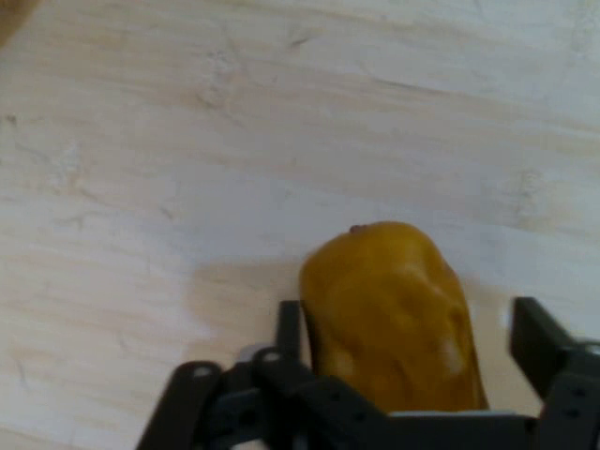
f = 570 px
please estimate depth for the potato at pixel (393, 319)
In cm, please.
Close to 17.6 centimeters.
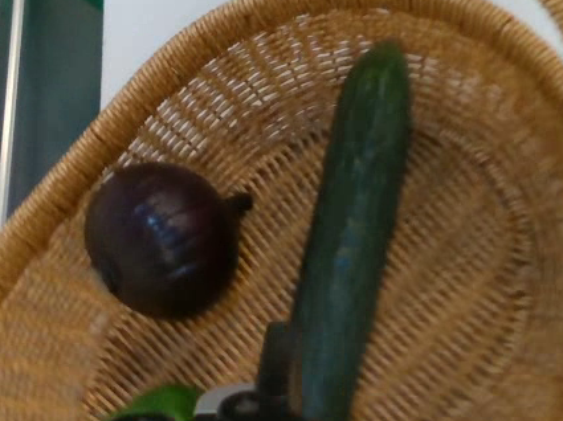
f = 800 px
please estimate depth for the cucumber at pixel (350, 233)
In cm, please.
Close to 36.2 centimeters.
